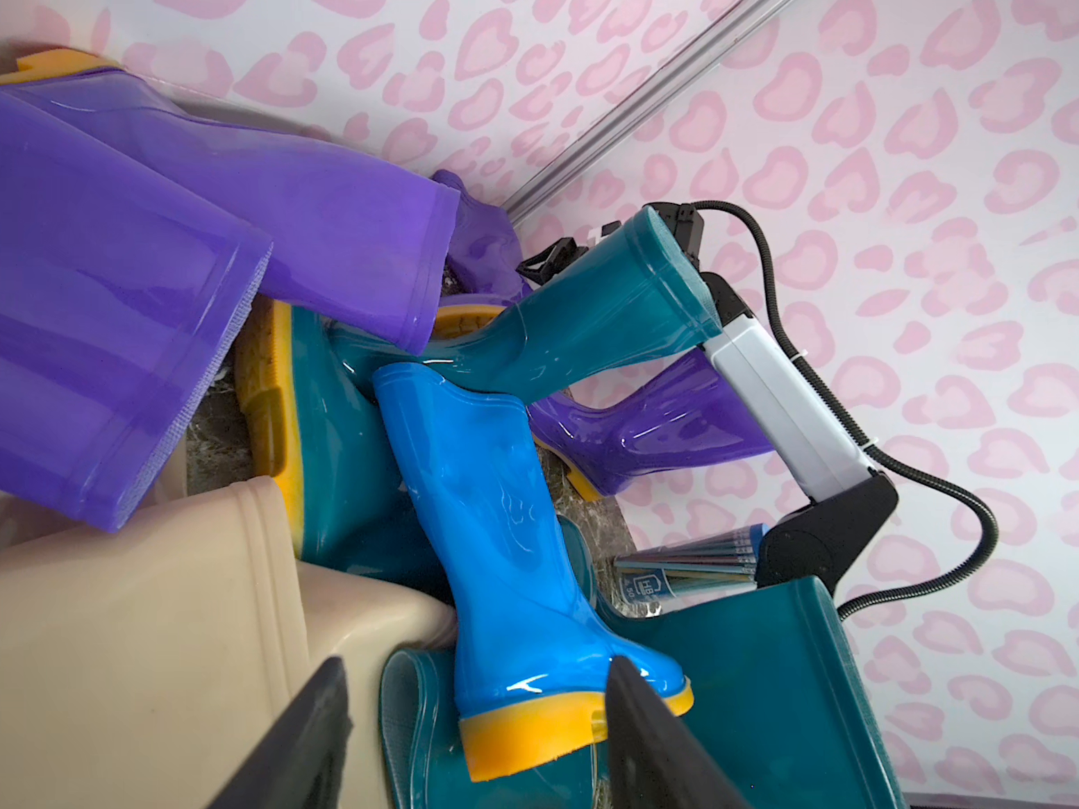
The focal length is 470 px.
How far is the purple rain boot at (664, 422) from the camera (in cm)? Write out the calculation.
Physical size ~ 21.3 cm
Edge pixels: (560, 457), (738, 398)
Size in the image = sqrt((738 - 560)**2 + (457 - 398)**2) = 188 px
Distance = focal length * physical size / size in the image = 470 * 21.3 / 188 = 53.2 cm
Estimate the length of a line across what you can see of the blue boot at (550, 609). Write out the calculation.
Physical size ~ 26.2 cm
Edge pixels: (497, 395), (584, 745)
Size in the image = sqrt((584 - 497)**2 + (745 - 395)**2) = 361 px
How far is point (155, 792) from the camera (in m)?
0.169
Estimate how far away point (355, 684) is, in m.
0.246
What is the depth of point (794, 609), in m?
0.364
